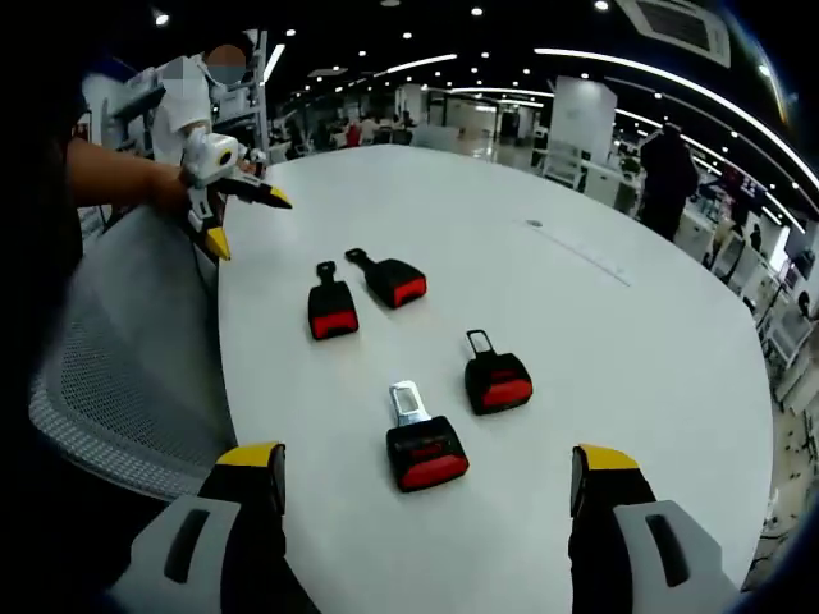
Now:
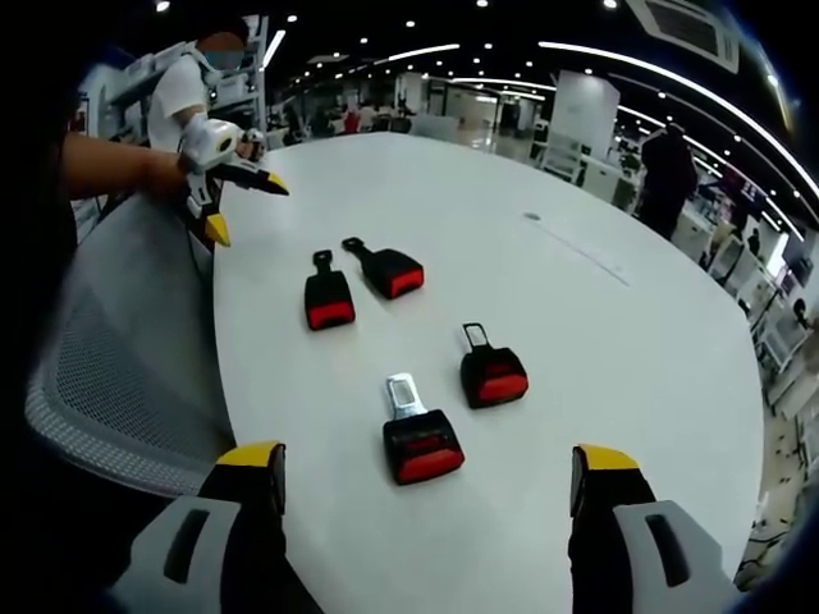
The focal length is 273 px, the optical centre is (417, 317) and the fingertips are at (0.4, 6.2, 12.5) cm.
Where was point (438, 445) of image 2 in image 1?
[442, 452]
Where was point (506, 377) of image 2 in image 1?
[510, 383]
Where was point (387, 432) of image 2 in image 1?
[390, 440]
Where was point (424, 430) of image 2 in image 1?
[428, 436]
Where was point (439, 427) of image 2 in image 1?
[443, 434]
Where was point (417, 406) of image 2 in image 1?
[421, 413]
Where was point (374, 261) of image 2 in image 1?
[377, 271]
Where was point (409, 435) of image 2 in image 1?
[413, 442]
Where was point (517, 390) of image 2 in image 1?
[522, 396]
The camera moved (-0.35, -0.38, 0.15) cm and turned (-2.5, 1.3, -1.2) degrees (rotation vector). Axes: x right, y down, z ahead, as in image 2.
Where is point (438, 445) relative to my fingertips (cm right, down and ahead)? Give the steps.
Match in image 1: (442, 452)
Lens distortion: small
Corrected for the turn = (442, 452) rotated by (2.5, -1.3, 1.2) degrees = (433, 438)
Disparity in y = 438 - 445 = -7 px, too small to triangulate
Depth by eye ~ 17.6 cm
Right of the camera ~ 1.4 cm
Down from the camera ~ 9.0 cm
Offset = (right, down, depth) - fingertips = (1.4, 9.0, 17.6) - (0.4, 6.2, 12.5) = (1.0, 2.8, 5.1) cm
Between the fingers? no
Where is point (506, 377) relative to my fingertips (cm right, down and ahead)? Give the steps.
Match in image 1: (510, 383)
Lens distortion: small
Corrected for the turn = (510, 383) rotated by (2.5, -1.3, 1.2) degrees = (501, 372)
Disparity in x = 501 - 506 = -5 px, too small to triangulate
Depth by eye ~ 21.4 cm
Right of the camera ~ 7.3 cm
Down from the camera ~ 5.0 cm
Offset = (right, down, depth) - fingertips = (7.3, 5.0, 21.4) - (0.4, 6.2, 12.5) = (6.9, -1.2, 8.9) cm
Between the fingers? no
